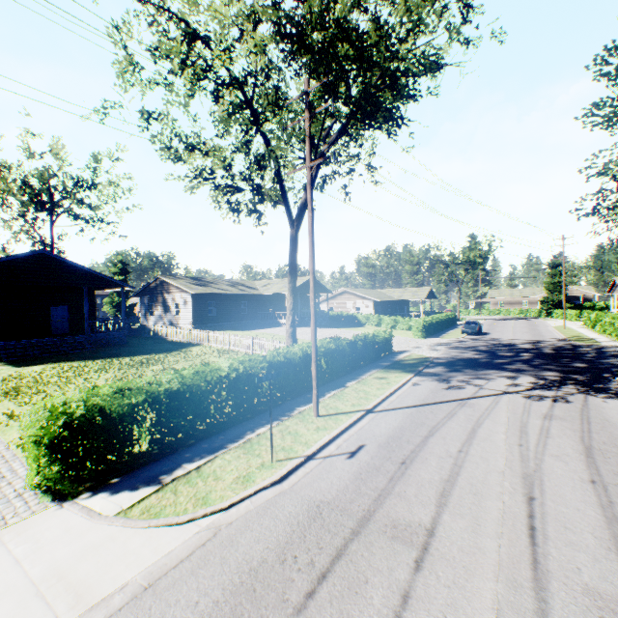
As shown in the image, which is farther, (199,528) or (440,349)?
(440,349)

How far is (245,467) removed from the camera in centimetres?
771

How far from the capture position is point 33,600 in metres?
4.39

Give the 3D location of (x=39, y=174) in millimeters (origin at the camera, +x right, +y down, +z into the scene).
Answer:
(-27868, -13909, 31906)

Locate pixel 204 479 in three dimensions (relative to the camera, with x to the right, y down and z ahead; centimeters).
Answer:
(-246, 400, 725)

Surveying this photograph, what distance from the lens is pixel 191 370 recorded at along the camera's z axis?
10.6m

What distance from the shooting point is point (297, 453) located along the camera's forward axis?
8383 mm

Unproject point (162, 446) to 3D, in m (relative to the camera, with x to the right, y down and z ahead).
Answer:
(-4.32, 4.07, 9.13)

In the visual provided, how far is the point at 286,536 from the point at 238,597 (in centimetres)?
127

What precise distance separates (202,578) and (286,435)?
4.99m

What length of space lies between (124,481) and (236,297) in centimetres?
3135

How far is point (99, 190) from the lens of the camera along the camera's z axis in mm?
39688

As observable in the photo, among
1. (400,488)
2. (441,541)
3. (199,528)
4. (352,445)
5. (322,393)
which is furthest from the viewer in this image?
(322,393)

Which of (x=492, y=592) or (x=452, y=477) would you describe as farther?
(x=452, y=477)

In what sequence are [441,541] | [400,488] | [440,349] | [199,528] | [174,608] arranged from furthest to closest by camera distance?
[440,349] > [400,488] > [199,528] > [441,541] > [174,608]

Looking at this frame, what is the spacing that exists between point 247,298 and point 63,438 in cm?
3314

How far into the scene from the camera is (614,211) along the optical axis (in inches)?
382

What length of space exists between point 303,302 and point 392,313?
54.8 feet

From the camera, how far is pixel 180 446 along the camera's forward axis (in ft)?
29.5

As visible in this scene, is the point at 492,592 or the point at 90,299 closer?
the point at 492,592

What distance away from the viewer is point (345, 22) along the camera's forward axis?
12148 mm

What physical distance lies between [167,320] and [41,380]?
20.9 m

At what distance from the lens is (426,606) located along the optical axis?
13.7ft
